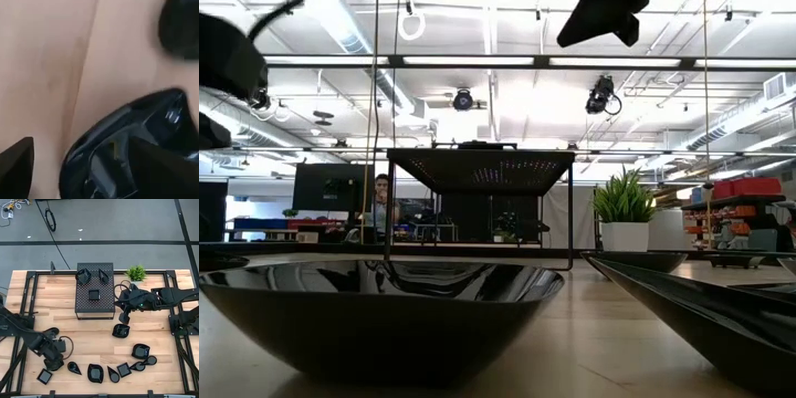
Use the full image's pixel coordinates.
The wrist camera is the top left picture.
Q: distance from camera to the spot at pixel (124, 54)? A rough figure will do. Don't use digits.
A: one hundred forty-seven millimetres
Q: distance from camera to the spot at pixel (57, 9)? A rough figure will do. Don't use digits.
A: one hundred thirty-two millimetres
Q: distance from camera to the spot at pixel (46, 95)? A rough figure will do. Don't use digits.
A: one hundred thirty-eight millimetres
